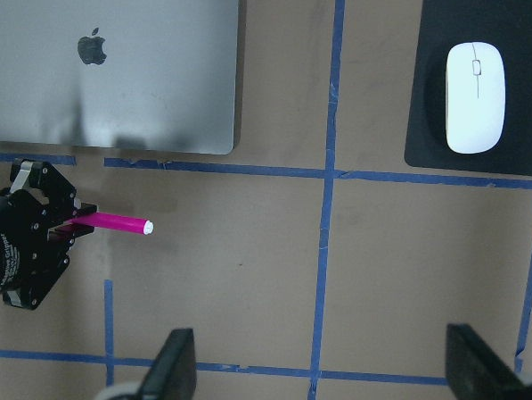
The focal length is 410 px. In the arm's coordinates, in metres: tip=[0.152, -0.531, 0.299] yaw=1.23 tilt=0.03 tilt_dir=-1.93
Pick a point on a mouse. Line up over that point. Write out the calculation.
Mouse: pixel (474, 65)
Where the gripper would land: (308, 212)
Error right in the image ≈ 0.169 m
Error up in the image ≈ 0.153 m
Image right, in the arm's axes = (cos(yaw), sin(yaw)) = (cos(1.23), sin(1.23)) = (0.334, 0.942)
Image up, in the arm's axes = (-sin(yaw), cos(yaw)) = (-0.942, 0.334)
Move = error right × image right + error up × image up = 0.169 × (0.334, 0.942) + 0.153 × (-0.942, 0.334) = (-0.088, 0.210) m
Goal = tip + move = (0.152, -0.531) + (-0.088, 0.210) = (0.064, -0.321) m
Distance to move = √((-0.088)² + 0.210²) = 0.228 m
Already lined up (within 0.02 m)? 0.228 ≥ 0.02, so no
